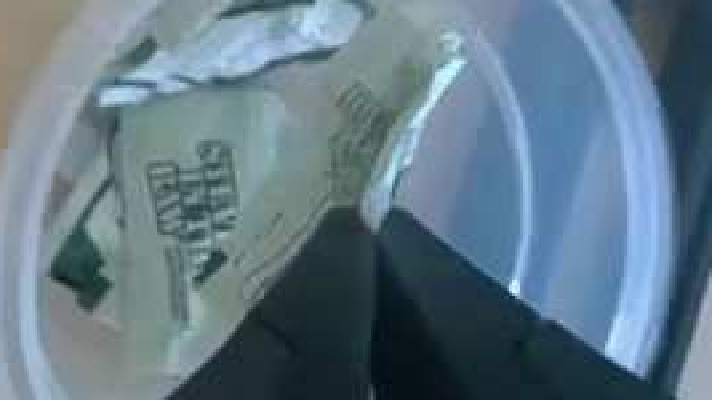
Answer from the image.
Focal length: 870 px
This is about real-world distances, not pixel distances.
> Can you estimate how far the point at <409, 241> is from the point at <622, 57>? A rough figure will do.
Estimated: 6cm.
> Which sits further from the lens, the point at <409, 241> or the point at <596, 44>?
The point at <596, 44> is the farther one.
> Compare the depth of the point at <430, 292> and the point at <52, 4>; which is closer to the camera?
The point at <430, 292> is closer.
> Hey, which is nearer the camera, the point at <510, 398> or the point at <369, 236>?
The point at <510, 398> is the nearer one.
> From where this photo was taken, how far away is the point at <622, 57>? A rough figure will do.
It's roughly 13cm from the lens.
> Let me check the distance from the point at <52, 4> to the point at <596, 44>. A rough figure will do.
Somewhere around 11cm.
